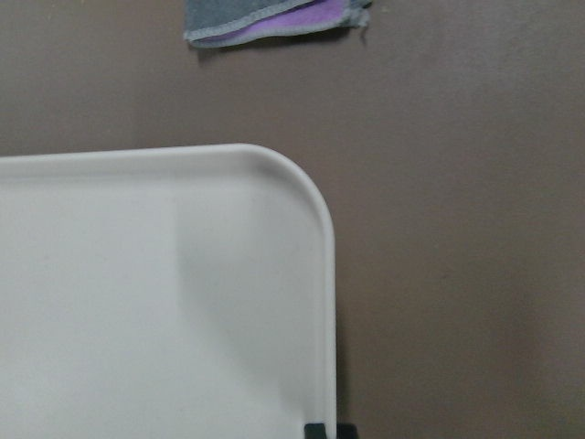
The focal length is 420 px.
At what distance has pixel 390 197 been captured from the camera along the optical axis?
0.24 meters

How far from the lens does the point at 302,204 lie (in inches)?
7.65

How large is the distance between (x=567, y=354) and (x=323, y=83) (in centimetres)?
20.0

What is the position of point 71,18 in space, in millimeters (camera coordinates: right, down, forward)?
(-171, -154, 325)

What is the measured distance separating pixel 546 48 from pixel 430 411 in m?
0.21

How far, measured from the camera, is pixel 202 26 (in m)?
0.28

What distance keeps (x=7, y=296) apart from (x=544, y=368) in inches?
11.03

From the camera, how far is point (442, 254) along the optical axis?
237 mm

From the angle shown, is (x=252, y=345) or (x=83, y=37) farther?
(x=83, y=37)

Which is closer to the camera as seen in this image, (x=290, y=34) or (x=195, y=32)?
(x=290, y=34)

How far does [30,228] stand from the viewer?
0.712ft

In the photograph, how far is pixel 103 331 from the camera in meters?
0.20

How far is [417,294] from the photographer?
24.1cm

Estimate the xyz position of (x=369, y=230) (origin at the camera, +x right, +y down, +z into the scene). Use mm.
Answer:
(45, 7, 250)

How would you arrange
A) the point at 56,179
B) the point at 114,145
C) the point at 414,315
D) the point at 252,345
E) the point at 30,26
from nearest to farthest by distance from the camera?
the point at 252,345 < the point at 56,179 < the point at 414,315 < the point at 114,145 < the point at 30,26

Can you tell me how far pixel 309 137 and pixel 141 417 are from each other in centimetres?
17.6

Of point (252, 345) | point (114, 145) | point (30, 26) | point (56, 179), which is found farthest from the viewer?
point (30, 26)

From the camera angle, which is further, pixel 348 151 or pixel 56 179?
pixel 348 151

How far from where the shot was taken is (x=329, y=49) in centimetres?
25.7

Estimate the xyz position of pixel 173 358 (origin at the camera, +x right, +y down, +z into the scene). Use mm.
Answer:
(-56, 65, 196)

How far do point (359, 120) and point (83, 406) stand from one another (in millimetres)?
210

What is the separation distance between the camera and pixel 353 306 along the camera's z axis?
0.832ft
